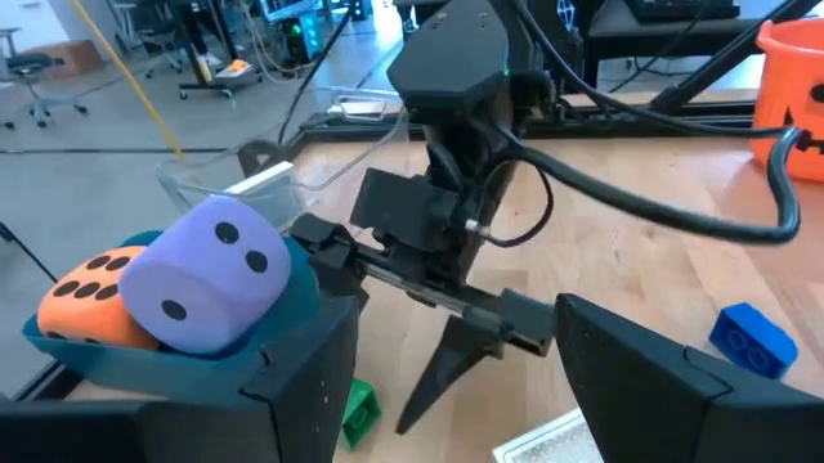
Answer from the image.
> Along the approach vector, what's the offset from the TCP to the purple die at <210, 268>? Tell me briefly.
Around 13.2 cm to go.
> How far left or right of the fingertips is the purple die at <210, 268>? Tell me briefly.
13.4 cm to the left, roughly.
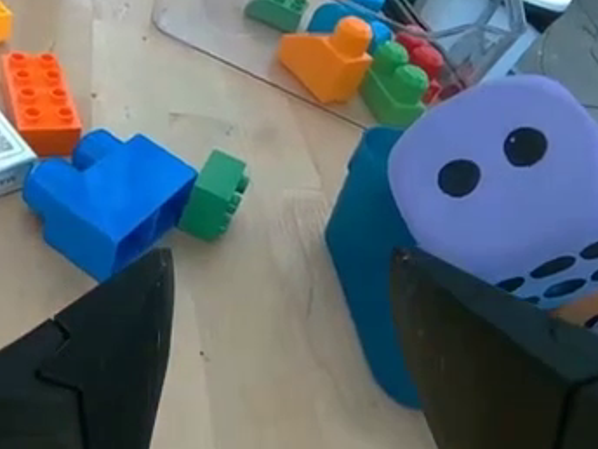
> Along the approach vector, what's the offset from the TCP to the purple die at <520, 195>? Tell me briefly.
Around 9.9 cm to go.
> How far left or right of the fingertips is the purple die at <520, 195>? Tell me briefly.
10.1 cm to the right, roughly.
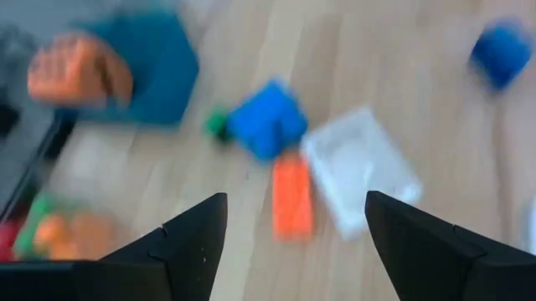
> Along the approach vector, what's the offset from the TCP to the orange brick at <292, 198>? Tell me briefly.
Around 10.7 cm to go.
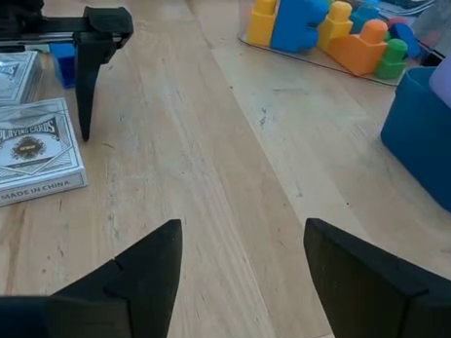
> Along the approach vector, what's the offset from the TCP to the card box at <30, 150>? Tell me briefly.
Around 12.0 cm to go.
